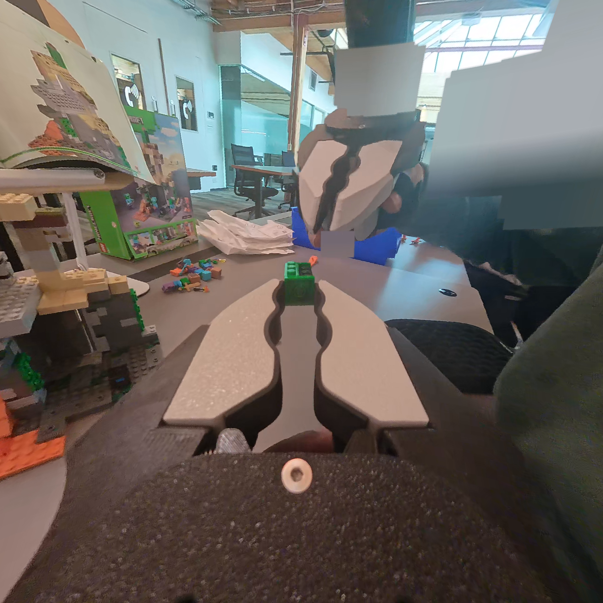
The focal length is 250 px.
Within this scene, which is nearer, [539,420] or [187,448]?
[187,448]

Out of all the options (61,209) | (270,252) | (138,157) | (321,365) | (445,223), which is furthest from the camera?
(270,252)

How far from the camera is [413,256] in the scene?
2.467 feet

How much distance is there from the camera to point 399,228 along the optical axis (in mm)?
301

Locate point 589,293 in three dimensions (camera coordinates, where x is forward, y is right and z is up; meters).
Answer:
(0.195, 0.223, 0.006)

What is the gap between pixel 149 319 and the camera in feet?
1.164

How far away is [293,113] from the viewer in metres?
4.962

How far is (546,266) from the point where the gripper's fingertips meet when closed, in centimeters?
35.0

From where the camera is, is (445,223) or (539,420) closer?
(539,420)

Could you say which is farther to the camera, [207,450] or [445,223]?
[445,223]

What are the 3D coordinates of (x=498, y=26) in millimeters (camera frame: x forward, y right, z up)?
(3914, 3044, 4259)

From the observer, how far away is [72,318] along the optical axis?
25.2 cm

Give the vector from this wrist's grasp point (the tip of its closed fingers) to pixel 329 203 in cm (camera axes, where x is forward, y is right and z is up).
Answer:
(3.5, 2.1, 6.0)

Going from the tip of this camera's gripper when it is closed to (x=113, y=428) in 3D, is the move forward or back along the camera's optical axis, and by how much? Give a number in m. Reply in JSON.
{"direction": "back", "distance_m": 0.084}

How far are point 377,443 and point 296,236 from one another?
68.7 centimetres

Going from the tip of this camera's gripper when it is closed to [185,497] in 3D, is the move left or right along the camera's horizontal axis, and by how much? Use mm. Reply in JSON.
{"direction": "left", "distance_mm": 20}

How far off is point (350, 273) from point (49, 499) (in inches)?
20.85

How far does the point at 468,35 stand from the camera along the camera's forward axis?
4221 mm

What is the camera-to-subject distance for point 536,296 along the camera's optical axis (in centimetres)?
81.8

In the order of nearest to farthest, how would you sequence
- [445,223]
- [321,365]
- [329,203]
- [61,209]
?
[321,365], [329,203], [61,209], [445,223]

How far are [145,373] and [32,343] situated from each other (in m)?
0.096

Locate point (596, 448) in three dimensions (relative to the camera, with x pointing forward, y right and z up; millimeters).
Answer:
(152, 177, -88)

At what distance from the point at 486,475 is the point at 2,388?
305mm

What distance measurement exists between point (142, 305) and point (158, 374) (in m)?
0.369

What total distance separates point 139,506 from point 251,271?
0.502 metres

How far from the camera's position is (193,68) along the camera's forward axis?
15.584ft

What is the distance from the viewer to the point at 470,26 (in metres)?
4.026
